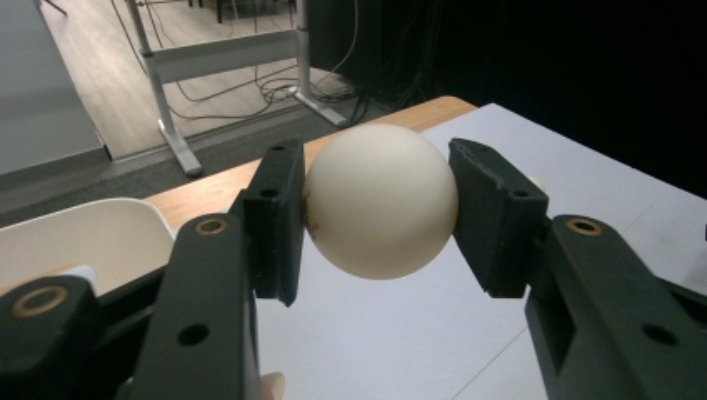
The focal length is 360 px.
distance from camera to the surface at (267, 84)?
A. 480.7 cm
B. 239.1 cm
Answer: B
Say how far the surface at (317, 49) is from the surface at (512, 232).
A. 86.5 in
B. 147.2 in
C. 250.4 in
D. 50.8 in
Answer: A
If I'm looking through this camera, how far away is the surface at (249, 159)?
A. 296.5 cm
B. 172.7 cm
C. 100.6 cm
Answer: B
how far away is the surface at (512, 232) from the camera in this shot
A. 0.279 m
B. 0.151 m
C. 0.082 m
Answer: C
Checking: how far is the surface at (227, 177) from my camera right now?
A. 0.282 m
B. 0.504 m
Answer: B
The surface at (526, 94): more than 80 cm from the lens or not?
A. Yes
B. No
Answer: A
